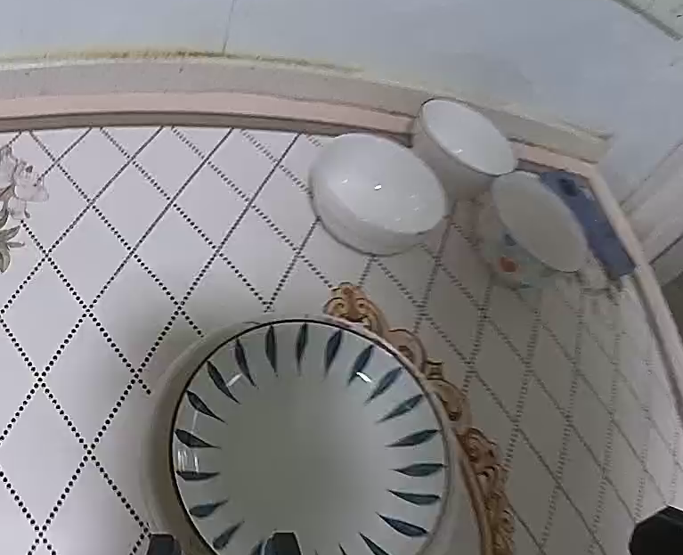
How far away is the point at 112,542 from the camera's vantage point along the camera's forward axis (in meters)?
0.277

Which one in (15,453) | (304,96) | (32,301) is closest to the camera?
(15,453)

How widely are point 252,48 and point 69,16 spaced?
0.178 meters

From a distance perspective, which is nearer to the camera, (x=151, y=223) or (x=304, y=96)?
(x=151, y=223)

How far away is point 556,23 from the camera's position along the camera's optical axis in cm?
53.9

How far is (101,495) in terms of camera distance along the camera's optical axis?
0.290 m

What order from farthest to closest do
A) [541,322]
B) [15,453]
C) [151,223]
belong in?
[541,322], [151,223], [15,453]

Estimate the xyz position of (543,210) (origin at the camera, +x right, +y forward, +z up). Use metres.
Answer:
(0.197, 0.506, 0.072)

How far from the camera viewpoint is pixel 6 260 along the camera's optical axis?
0.357 m

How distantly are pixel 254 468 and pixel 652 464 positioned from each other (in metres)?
0.418

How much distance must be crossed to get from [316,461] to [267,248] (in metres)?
0.180

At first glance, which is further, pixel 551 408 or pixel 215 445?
pixel 551 408

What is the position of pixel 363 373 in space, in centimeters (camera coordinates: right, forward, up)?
(1.5, 36.6, -6.4)

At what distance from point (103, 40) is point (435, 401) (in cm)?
43.1

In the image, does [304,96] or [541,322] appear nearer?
[541,322]

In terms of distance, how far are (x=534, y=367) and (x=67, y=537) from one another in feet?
1.327

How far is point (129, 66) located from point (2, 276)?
9.72 inches

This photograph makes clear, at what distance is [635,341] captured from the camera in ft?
1.835

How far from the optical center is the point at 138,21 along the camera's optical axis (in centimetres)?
45.0

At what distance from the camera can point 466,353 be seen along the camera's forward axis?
45.0 centimetres

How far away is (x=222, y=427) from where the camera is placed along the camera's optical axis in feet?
1.034

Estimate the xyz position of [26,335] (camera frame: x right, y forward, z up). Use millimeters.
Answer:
(-215, 330, -33)

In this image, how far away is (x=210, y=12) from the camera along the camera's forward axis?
1.527ft
